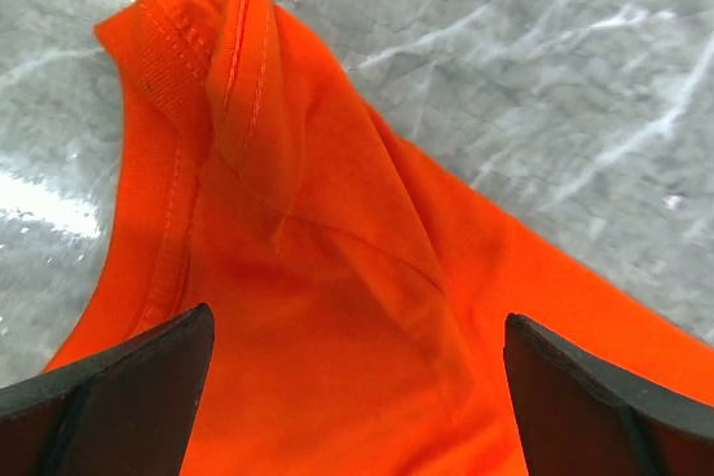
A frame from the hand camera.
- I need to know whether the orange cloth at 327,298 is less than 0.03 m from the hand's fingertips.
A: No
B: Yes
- A: No
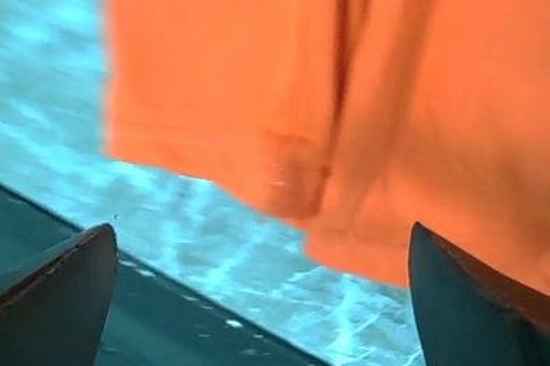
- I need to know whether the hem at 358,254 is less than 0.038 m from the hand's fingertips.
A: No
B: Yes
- A: No
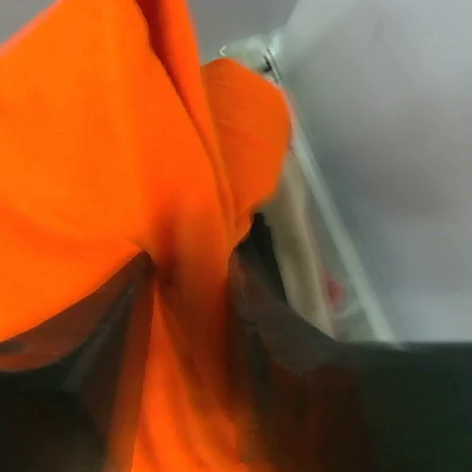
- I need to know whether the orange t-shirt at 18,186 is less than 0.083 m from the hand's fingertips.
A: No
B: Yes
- B: Yes
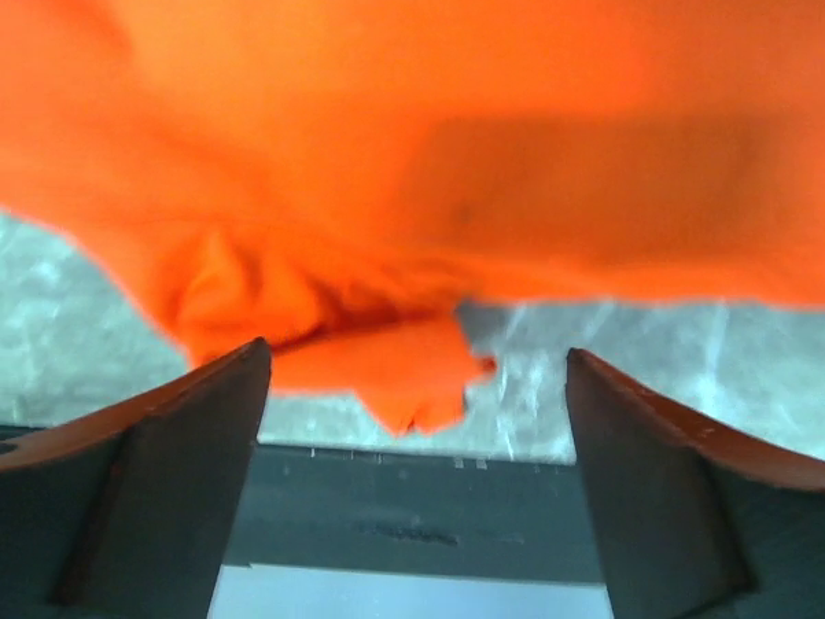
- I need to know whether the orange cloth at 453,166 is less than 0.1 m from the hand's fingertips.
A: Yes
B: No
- A: Yes
